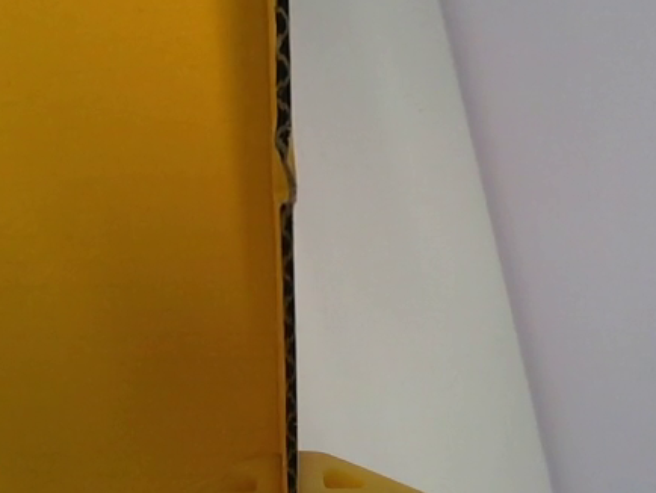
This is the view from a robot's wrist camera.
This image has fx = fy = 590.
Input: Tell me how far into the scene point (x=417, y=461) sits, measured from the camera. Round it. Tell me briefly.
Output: The depth is 34 centimetres.
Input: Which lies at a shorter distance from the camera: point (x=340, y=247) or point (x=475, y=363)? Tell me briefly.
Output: Point (x=340, y=247), by the look of it.
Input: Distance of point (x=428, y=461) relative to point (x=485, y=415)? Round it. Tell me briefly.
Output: About 10 centimetres apart.
